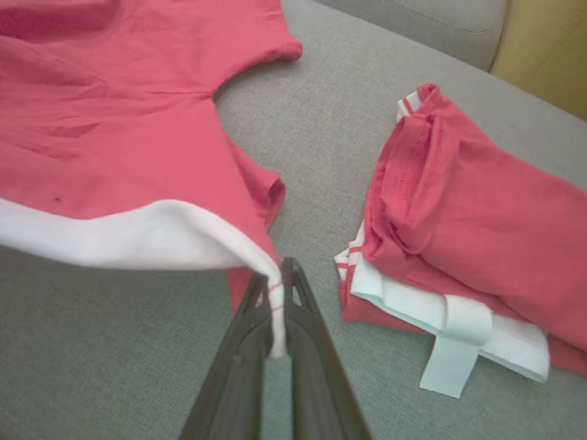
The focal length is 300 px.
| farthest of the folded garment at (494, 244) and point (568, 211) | point (568, 211) |
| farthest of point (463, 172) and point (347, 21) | point (347, 21) |
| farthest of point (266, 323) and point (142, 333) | point (142, 333) |
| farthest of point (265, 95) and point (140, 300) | point (265, 95) |
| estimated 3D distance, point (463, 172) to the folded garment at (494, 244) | 4.9 centimeters |
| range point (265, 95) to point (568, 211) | 23.4 centimeters |
